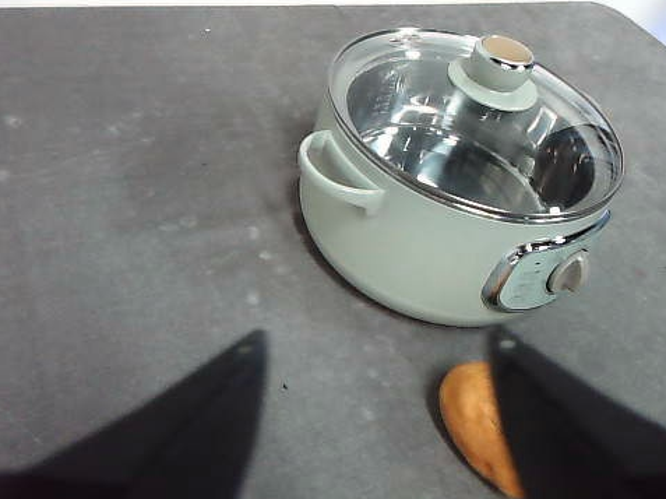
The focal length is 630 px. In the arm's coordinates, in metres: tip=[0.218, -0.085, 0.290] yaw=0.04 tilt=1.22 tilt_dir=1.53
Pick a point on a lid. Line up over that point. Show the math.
Lid: at (468, 120)
Going straight down, the gripper lands: below the picture
Gap right in the picture ~ 0.106 m
Gap up in the picture ~ 0.346 m
Picture right, in the arm's axes = (cos(yaw), sin(yaw)) = (cos(0.04), sin(0.04)) = (0.999, 0.040)
Picture up, in the arm's axes = (-sin(yaw), cos(yaw)) = (-0.040, 0.999)
Move = gap right * picture right + gap up * picture up = 0.106 * (0.999, 0.040) + 0.346 * (-0.040, 0.999) = (0.092, 0.350) m
New position = tip + move = (0.218, -0.085) + (0.092, 0.350) = (0.310, 0.265) m
Distance to move = sqrt(0.092**2 + 0.350**2) = 0.362 m
Lined up to begin with (within 0.02 m)? 0.362 >= 0.02, so no
